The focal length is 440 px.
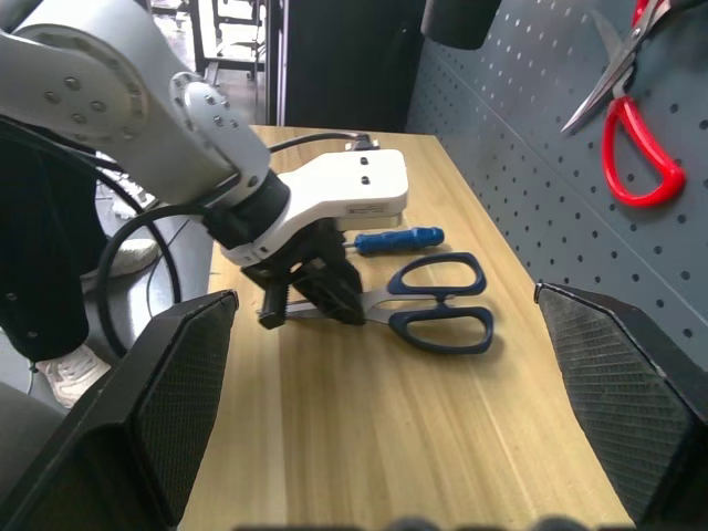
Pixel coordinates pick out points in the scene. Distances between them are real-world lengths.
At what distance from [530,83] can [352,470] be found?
359mm

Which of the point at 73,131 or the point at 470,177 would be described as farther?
the point at 470,177

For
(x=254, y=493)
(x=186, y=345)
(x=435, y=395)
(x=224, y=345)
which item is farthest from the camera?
(x=435, y=395)

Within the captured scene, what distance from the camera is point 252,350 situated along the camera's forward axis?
31.3cm

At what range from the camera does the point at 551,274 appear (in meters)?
0.362

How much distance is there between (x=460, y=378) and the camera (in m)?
0.315

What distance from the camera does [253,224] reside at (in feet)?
0.840

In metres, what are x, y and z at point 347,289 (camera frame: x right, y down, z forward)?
(0.000, 0.017, 0.316)

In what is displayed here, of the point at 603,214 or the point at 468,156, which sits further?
the point at 468,156

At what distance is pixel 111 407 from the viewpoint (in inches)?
2.39

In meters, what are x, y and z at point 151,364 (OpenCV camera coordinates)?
(-0.031, 0.015, 0.068)

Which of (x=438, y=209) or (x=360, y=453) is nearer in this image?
(x=360, y=453)

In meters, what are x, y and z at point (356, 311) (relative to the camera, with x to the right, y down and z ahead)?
(0.007, 0.034, 0.326)

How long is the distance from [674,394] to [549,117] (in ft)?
1.179

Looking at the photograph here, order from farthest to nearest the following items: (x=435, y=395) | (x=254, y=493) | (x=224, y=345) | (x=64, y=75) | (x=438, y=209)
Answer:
(x=438, y=209), (x=435, y=395), (x=254, y=493), (x=64, y=75), (x=224, y=345)

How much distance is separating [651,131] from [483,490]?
0.241 meters

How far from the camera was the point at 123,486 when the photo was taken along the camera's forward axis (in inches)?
2.44

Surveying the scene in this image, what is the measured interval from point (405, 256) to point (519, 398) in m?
0.163

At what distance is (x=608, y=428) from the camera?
2.99 inches

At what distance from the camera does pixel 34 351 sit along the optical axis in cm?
91.8

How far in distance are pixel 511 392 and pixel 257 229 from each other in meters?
0.209

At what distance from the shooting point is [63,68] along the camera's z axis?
179 millimetres

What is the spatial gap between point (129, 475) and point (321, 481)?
209mm
